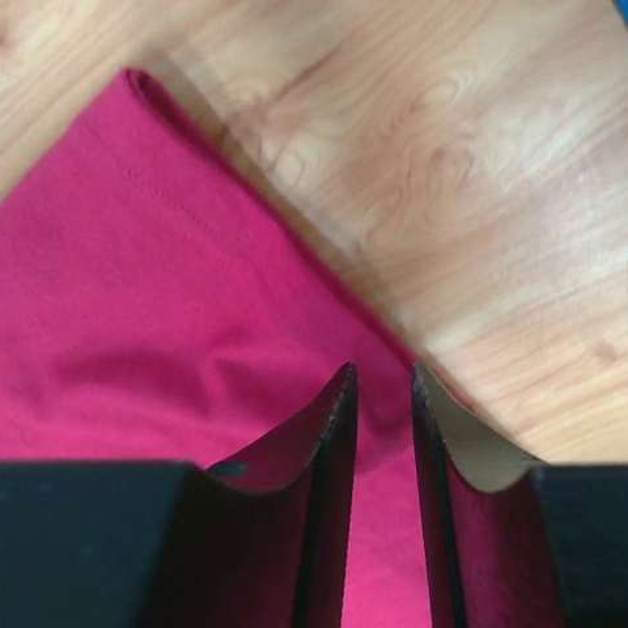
- TCP to the red cloth @ (156, 321) along tool axis: 18 millimeters
- side offset the red cloth @ (156, 321): left by 71 millimeters
